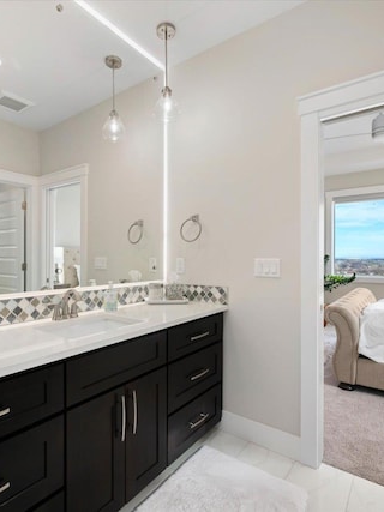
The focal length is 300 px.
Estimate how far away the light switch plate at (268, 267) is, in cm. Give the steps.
Edge pixels: (253, 267), (280, 267)
Actual size ≈ 17.1 cm
Apparent size = 280 - 253 = 27 px
Depth = focal length × actual size / apparent size = 300 × 17.1 / 27 = 190.0 cm
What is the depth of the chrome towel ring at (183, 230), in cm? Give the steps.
Edge pixels: (191, 215), (191, 243)
Actual size ≈ 21.2 cm
Apparent size = 243 - 215 = 28 px
Depth = focal length × actual size / apparent size = 300 × 21.2 / 28 = 227.1 cm
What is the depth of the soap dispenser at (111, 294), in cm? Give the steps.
Edge pixels: (111, 280), (110, 311)
Actual size ≈ 20.4 cm
Apparent size = √((111 - 110)² + (311 - 280)²) = 31 px
Depth = focal length × actual size / apparent size = 300 × 20.4 / 31 = 197.4 cm
